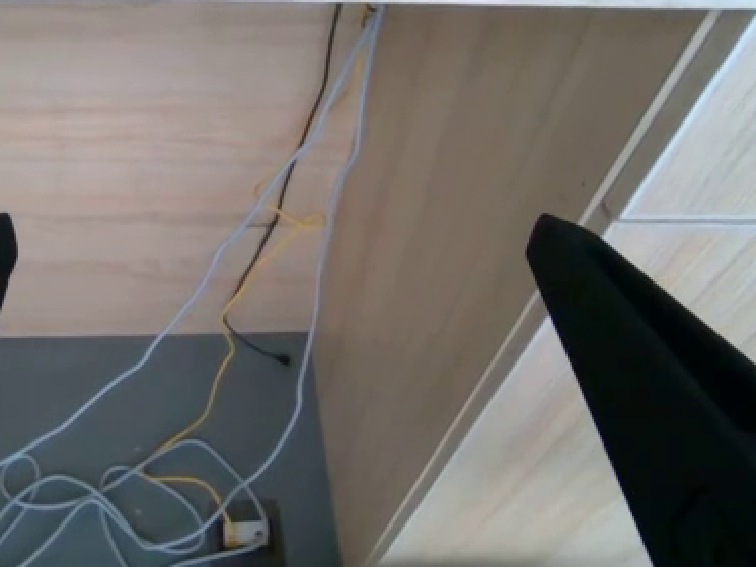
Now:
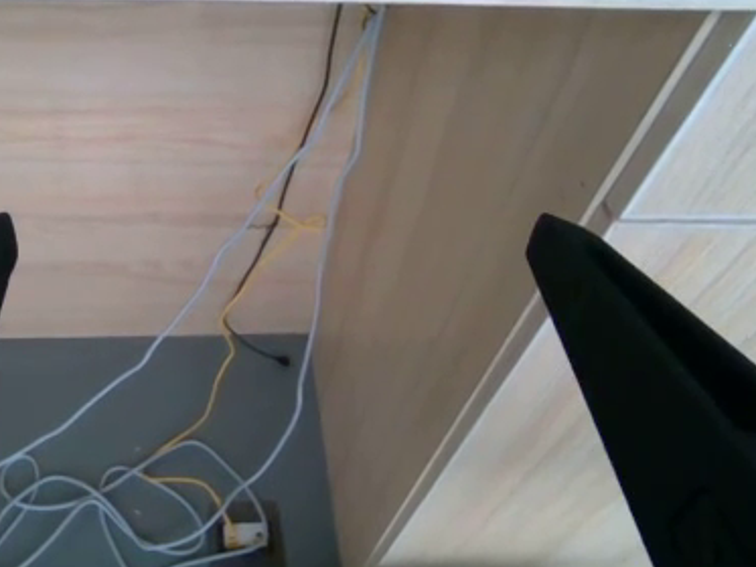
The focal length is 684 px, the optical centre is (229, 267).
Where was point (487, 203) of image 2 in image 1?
[486, 202]
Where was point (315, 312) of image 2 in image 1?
[314, 311]
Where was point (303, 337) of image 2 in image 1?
[302, 335]
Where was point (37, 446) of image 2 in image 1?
[37, 445]
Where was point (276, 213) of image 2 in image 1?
[275, 212]
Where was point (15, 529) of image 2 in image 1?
[15, 528]
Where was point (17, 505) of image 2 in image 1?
[17, 504]
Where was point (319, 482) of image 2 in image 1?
[319, 481]
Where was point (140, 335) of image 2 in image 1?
[140, 334]
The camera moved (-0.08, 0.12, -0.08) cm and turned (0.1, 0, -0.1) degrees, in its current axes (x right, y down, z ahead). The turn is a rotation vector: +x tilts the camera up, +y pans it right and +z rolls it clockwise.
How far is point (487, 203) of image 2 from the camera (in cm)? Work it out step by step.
In image 1: (486, 202)
Lens distortion: small
With the camera's turn undone = (486, 202) rotated by (-0.1, 0, 0.1) degrees = (486, 204)
Parallax in x = 486 - 487 = -1 px, too small to triangulate
Depth ~ 58.0 cm
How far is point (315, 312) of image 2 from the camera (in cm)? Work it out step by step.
In image 1: (314, 311)
Lens distortion: small
With the camera's turn undone = (314, 311) rotated by (-0.1, 0, 0.1) degrees = (314, 312)
Parallax in x = 314 - 315 = -1 px, too small to triangulate
Depth ~ 125.3 cm
